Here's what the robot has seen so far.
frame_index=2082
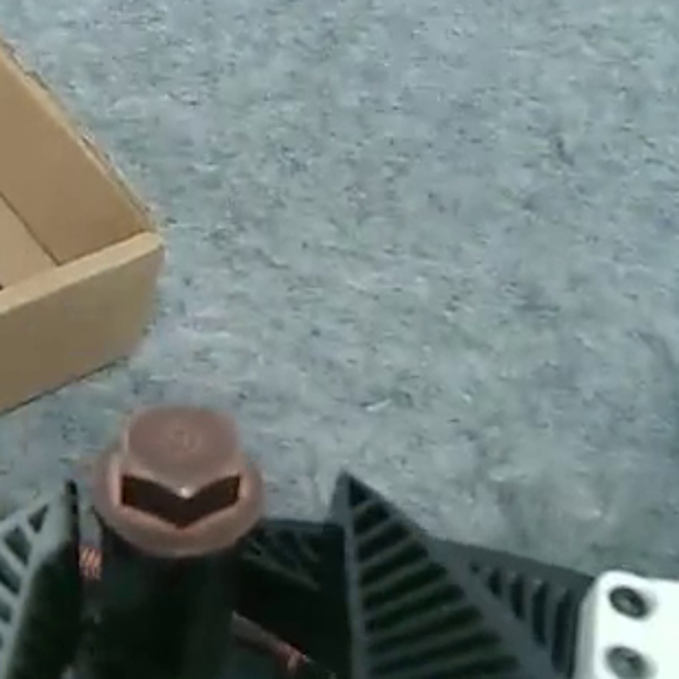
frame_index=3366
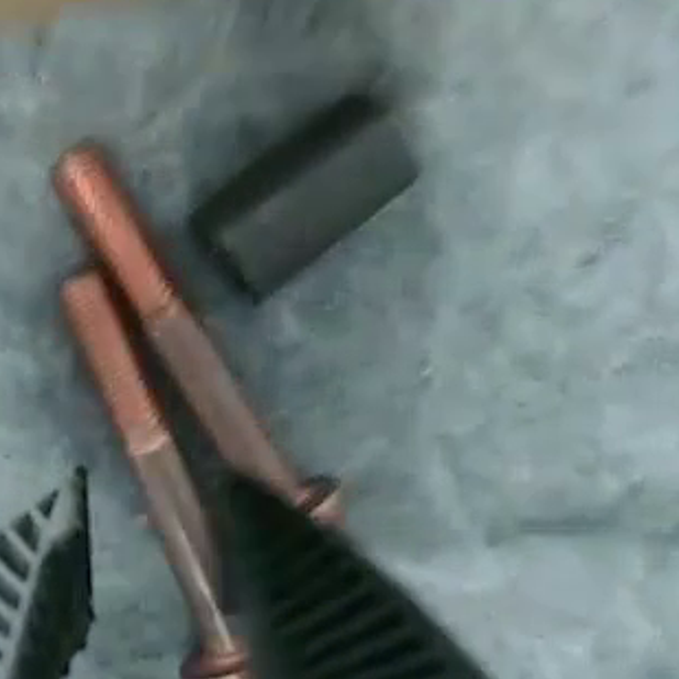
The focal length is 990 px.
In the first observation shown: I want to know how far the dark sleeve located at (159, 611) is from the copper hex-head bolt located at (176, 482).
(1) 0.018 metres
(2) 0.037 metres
(1) 0.018 metres

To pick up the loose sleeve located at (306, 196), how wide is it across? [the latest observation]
0.017 metres

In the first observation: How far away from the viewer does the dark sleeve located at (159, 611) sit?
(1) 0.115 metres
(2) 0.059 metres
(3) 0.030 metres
(1) 0.115 metres

